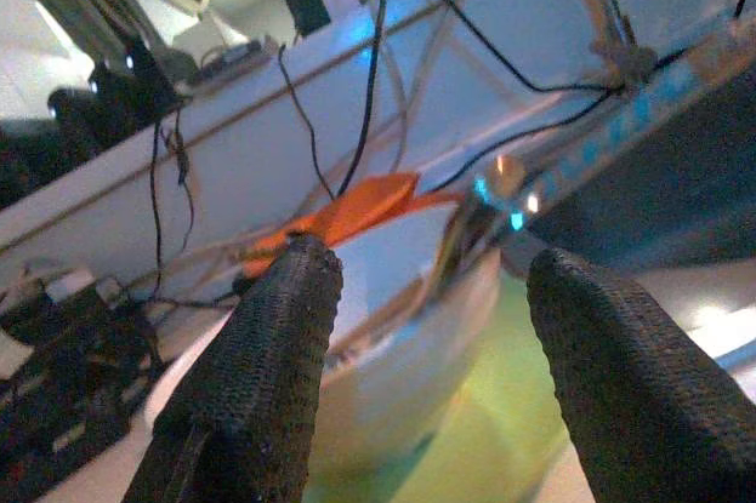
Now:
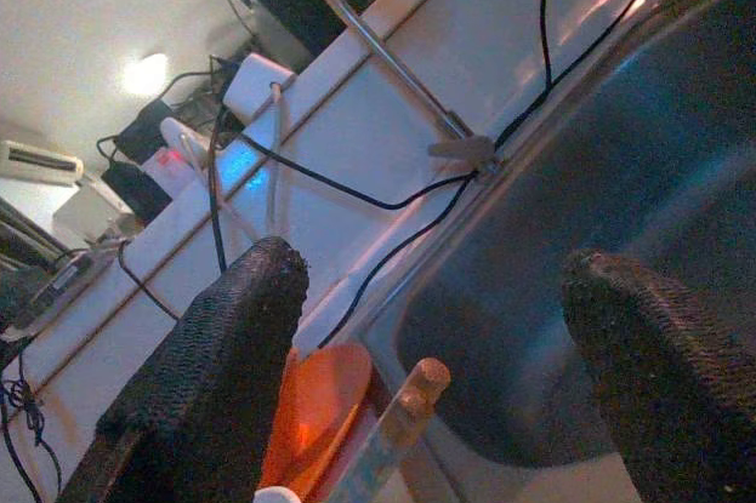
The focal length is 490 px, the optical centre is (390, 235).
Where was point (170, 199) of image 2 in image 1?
[329, 21]
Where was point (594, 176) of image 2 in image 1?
[745, 123]
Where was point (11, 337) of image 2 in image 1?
[182, 89]
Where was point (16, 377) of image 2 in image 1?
[173, 128]
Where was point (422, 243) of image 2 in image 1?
[544, 138]
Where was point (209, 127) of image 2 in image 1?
out of view
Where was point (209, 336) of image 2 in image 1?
on the gripper
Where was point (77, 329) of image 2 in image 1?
[227, 105]
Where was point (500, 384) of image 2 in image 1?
hidden
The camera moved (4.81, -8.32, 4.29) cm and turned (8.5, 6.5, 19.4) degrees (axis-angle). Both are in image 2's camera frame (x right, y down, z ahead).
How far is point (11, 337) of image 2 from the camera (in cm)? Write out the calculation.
In image 1: (182, 89)
Lens distortion: small
Corrected for the turn = (182, 89) rotated by (-8.5, -6.5, -19.4) degrees = (93, 246)
Disparity in y = 246 − 337 = -91 px
Pixels from centre = 246 − 235 = 11 px
Depth = (focal length × move down − pixels from centre × move ahead) ÷ disparity = (490 × (-8.32) − 11 × 4.29) ÷ (-91) = (-4076.8 − 47.19) ÷ (-91) = -4123.99 ÷ (-91) = 45.3 cm
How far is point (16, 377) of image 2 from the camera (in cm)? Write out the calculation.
In image 1: (173, 128)
Lens distortion: small
Corrected for the turn = (173, 128) rotated by (-8.5, -6.5, -19.4) degrees = (94, 288)
Disparity in y = 288 − 377 = -89 px
Pixels from centre = 288 − 235 = 53 px
Depth = (focal length × move down − pixels from centre × move ahead) ÷ disparity = (490 × (-8.32) − 53 × 4.29) ÷ (-89) = (-4076.8 − 227.37) ÷ (-89) = -4304.17 ÷ (-89) = 48.4 cm
